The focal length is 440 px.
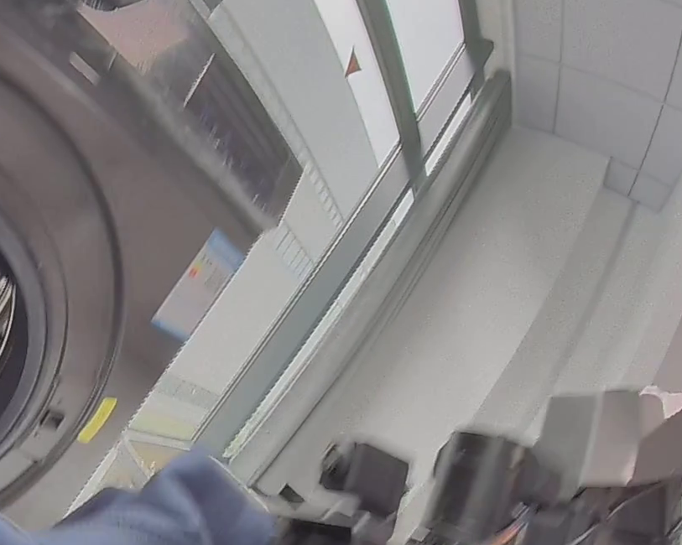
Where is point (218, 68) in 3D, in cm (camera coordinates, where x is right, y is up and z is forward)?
(-8.9, 17.2, 34.5)

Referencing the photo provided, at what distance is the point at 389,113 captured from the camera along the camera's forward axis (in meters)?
2.270

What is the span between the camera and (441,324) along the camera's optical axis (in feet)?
8.440

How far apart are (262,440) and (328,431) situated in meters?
0.442

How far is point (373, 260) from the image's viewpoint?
244.8 cm

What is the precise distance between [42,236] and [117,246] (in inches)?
2.55

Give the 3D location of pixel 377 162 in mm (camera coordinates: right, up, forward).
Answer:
(201, 573, 2388)

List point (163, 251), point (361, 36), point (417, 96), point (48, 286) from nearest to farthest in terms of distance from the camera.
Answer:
point (48, 286) → point (163, 251) → point (361, 36) → point (417, 96)

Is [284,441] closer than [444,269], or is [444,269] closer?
[284,441]

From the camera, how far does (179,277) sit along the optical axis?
0.395 m

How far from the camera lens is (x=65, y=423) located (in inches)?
13.42

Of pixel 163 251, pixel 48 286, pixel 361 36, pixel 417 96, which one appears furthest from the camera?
pixel 417 96

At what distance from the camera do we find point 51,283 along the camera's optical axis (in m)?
0.290

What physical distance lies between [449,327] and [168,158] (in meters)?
2.380

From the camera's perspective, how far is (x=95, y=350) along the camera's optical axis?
0.346 m

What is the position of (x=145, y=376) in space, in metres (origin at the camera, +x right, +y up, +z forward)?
(-0.196, -0.105, 0.407)

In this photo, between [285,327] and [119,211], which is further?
[285,327]

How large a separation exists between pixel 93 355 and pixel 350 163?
76.23 inches

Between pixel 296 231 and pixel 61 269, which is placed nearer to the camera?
pixel 61 269

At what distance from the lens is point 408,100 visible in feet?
7.359

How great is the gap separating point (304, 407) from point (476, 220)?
1524mm

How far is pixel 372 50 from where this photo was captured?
1916 mm

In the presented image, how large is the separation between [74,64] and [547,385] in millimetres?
2586
